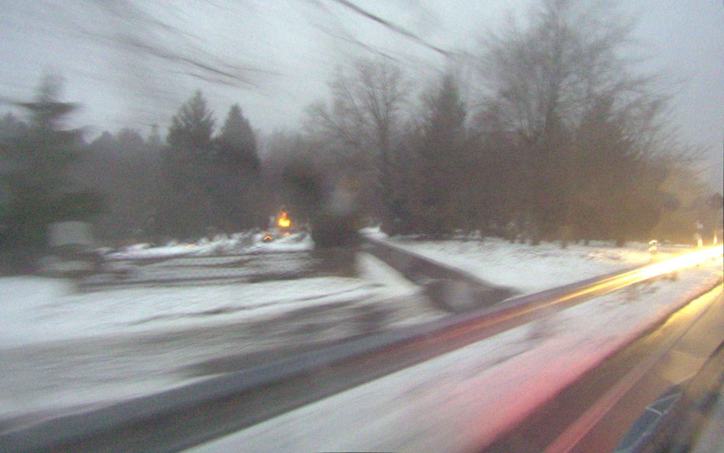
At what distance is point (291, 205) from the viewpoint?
71859 mm

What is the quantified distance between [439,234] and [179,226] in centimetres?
3515

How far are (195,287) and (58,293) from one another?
371 centimetres

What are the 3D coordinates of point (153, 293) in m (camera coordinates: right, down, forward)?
(-5.77, 1.95, 10.60)

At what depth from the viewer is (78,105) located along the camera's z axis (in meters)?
4.80

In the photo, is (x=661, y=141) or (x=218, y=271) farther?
(x=661, y=141)

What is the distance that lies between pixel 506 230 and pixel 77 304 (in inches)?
1373

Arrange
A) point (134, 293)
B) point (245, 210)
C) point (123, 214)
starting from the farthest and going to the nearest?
point (245, 210), point (123, 214), point (134, 293)

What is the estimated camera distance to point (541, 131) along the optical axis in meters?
22.1

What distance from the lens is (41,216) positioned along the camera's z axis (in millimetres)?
15009

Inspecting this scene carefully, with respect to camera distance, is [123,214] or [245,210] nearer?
[123,214]

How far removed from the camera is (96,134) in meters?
4.63

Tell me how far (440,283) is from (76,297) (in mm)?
10597

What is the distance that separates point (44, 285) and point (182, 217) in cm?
3911

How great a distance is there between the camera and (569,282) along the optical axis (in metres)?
12.7

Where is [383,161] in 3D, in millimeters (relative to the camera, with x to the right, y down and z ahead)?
(2618, -5794, 36957)

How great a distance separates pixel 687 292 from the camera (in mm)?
7850

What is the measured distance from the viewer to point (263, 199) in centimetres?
7447

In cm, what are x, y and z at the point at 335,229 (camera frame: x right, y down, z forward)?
(-73, 23, 1260)

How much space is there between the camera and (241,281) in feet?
37.3

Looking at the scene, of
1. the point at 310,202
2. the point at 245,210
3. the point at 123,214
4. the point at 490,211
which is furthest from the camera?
the point at 245,210

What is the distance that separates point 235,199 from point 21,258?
60.5 metres

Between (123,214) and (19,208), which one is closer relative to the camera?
(19,208)
